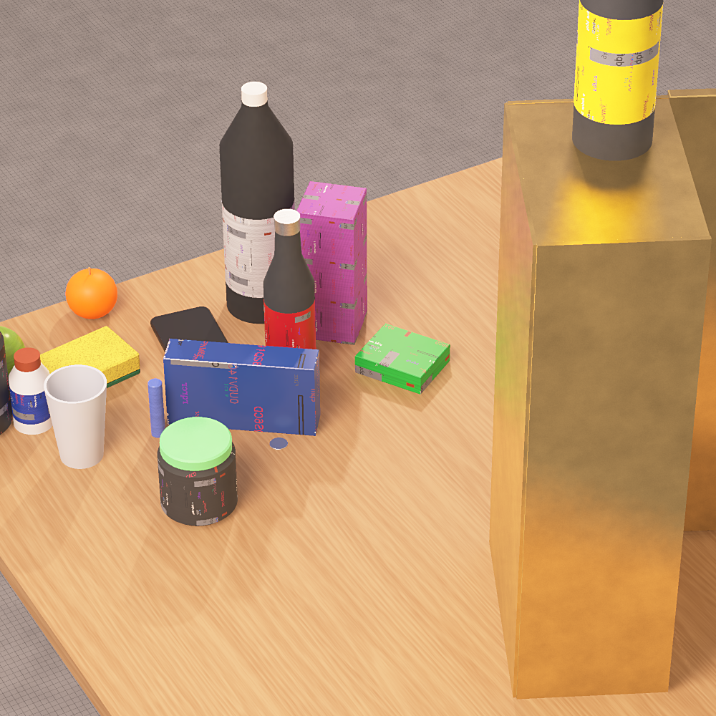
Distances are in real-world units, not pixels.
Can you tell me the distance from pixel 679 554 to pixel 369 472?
50.4 cm

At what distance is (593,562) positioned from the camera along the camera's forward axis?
97.56 inches

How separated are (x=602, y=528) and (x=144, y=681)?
51.5 centimetres

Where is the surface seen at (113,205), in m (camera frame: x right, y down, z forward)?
(-0.470, -0.294, 4.841)

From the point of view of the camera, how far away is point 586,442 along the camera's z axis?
2384 mm

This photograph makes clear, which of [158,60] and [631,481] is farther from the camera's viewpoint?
[158,60]

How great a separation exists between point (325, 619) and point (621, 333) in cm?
55.4

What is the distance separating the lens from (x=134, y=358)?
3.006 meters

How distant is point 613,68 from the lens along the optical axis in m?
2.294

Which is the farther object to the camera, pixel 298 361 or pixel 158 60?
pixel 158 60

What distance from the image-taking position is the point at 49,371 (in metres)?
2.916

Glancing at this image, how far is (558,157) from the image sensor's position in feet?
7.740

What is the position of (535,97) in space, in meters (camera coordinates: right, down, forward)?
(0.363, -0.531, 5.144)

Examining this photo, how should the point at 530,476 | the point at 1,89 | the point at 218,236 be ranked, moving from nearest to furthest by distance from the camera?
the point at 530,476
the point at 218,236
the point at 1,89

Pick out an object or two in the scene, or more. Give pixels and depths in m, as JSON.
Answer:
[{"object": "bottle", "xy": [288, 288], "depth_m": 2.908}, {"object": "jar", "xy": [197, 472], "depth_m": 2.754}]

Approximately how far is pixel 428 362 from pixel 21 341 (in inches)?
19.07

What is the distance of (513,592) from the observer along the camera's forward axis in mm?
2544

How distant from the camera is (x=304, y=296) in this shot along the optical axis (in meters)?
2.919
